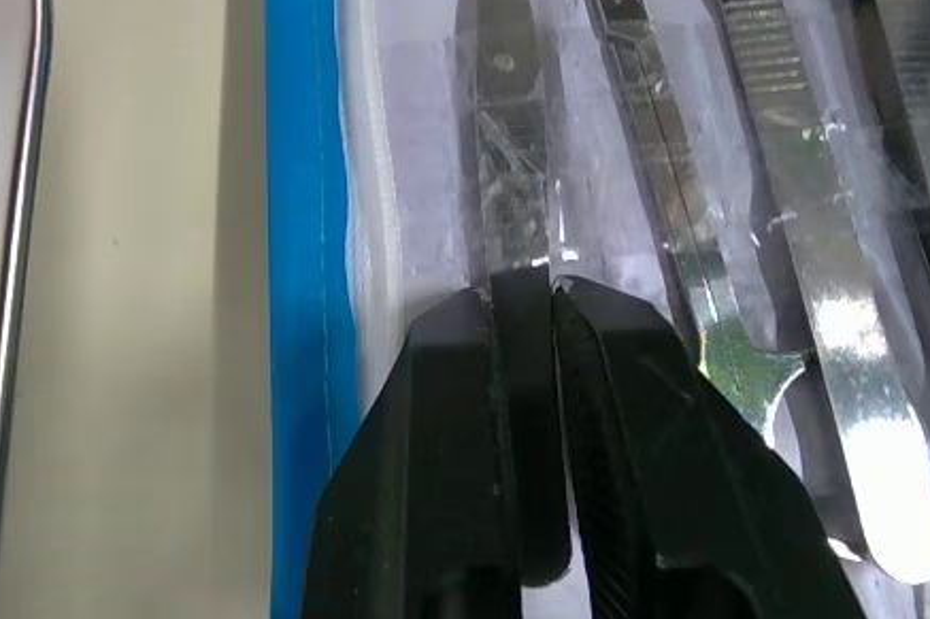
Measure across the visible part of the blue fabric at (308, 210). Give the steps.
Physical size ≈ 1.0 cm
Endpoints: (269, 211), (346, 210)
Apparent size = sqrt((346 - 269)^2 + (211 - 210)^2) = 77 px
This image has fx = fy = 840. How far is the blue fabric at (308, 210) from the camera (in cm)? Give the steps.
Depth = focal length * physical size / apparent size = 840 * 1.0 / 77 = 10.9 cm
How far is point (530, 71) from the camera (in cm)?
12.2
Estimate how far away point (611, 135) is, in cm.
12.0
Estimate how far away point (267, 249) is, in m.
0.120
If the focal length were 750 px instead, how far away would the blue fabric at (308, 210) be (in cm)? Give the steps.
Depth = focal length * physical size / apparent size = 750 * 1.0 / 77 = 9.7 cm
